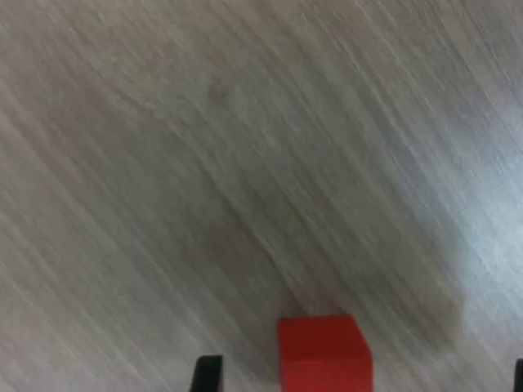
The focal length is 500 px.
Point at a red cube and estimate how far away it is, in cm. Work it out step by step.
Pixel: (325, 357)
Edges: (280, 354), (370, 354)
Size in the image = 370 - 280 = 90 px
Actual size ≈ 2.6 cm
Distance = focal length × actual size / size in the image = 500 × 2.6 / 90 = 14.4 cm
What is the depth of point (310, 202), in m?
0.158
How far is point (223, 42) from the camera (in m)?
0.146
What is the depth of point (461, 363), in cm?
17.2
